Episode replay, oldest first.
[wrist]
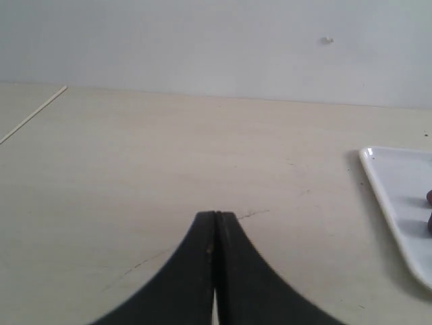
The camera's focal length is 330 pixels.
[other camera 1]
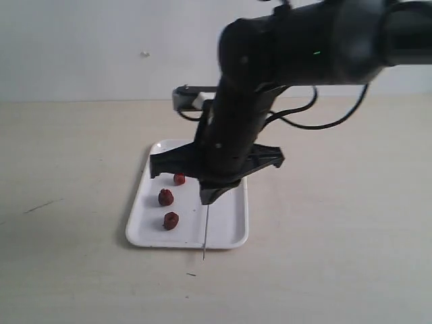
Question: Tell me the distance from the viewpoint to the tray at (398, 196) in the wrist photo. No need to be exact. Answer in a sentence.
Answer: Seen from the camera, the tray at (398, 196) in the wrist photo lies at a depth of 17 in.

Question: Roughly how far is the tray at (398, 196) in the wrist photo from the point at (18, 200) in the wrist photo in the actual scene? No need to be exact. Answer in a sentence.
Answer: The actual distance between the tray at (398, 196) in the wrist photo and the point at (18, 200) in the wrist photo is close to 19 in.

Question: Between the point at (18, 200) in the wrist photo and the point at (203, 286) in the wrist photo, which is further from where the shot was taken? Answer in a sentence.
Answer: In terms of distance to the camera, between the point at (203, 286) in the wrist photo and the point at (18, 200) in the wrist photo the larger belongs to the point at (18, 200) in the wrist photo.

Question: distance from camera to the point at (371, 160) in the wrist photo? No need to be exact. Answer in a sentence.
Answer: The distance between the lens and the point at (371, 160) in the wrist photo is 19 in.

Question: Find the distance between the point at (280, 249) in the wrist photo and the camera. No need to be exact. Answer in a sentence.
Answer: The point at (280, 249) in the wrist photo sits 14 in from the camera.

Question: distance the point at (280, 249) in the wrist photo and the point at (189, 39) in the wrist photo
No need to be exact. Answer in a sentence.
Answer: Taking depth into account, the point at (280, 249) in the wrist photo and the point at (189, 39) in the wrist photo are 17 in apart.

